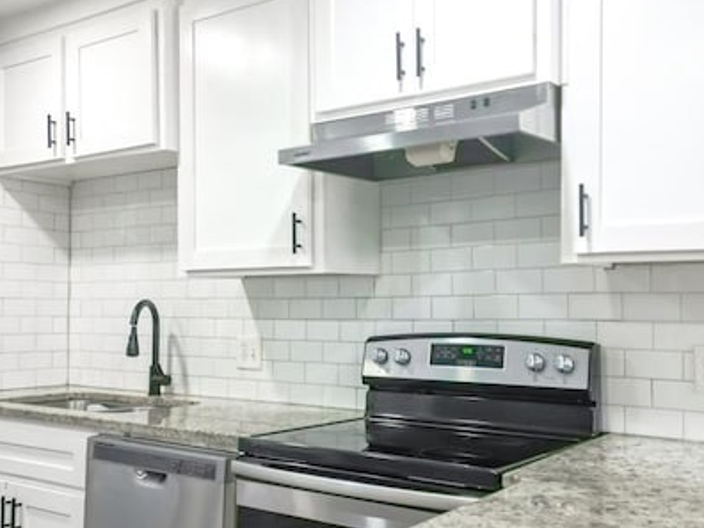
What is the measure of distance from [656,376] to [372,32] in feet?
3.92

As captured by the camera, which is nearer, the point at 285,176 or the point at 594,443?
the point at 594,443

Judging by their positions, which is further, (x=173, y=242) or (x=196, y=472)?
(x=173, y=242)

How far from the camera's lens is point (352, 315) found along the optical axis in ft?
8.68

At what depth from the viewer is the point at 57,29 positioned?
310 cm

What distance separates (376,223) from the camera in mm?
2582

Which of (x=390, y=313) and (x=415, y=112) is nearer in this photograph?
(x=415, y=112)

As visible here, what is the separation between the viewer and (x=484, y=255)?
2363 mm

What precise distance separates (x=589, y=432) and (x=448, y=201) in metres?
0.81

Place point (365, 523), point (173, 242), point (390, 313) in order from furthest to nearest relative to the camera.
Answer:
point (173, 242) → point (390, 313) → point (365, 523)

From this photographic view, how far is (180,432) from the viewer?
7.26 feet

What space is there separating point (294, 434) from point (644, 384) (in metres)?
0.93

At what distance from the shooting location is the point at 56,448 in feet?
8.55

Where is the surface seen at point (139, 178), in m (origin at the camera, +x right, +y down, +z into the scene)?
(-0.89, -0.36, 3.34)

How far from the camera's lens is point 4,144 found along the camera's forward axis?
3.29 metres

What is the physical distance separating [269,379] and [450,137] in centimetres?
132

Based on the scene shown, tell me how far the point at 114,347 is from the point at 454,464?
2107mm

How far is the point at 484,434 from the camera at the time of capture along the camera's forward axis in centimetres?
218

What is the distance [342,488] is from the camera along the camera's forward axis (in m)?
1.82

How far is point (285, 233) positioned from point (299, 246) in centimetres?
7

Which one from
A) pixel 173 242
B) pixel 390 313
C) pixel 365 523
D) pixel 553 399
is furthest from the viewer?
pixel 173 242

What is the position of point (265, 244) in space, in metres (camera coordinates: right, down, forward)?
(-0.27, -0.06, 2.50)

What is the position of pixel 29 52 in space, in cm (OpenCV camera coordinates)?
(-128, -84, 319)
